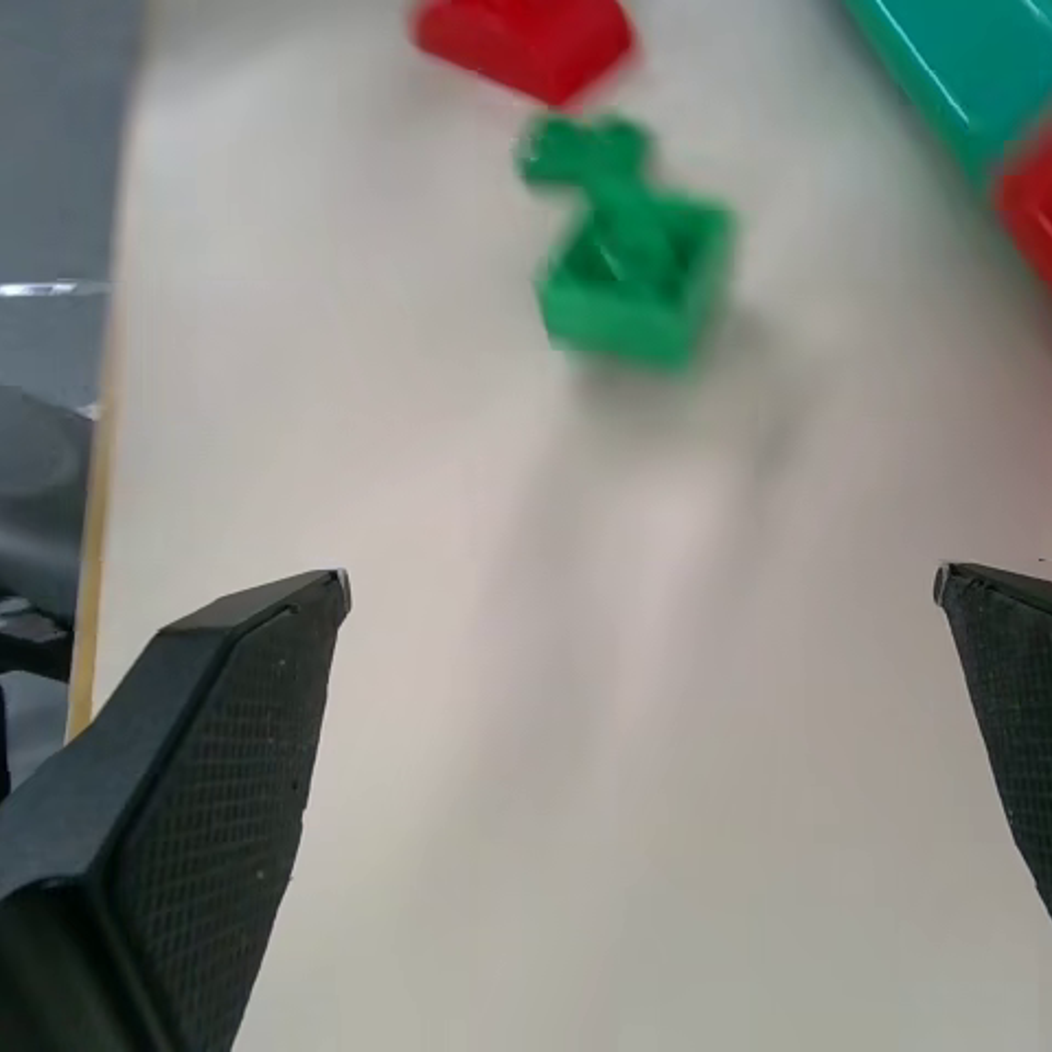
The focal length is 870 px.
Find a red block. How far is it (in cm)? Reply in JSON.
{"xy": [546, 49], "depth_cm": 22.8}
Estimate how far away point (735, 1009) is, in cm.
12.1
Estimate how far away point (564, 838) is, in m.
0.137
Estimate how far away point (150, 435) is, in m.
0.199
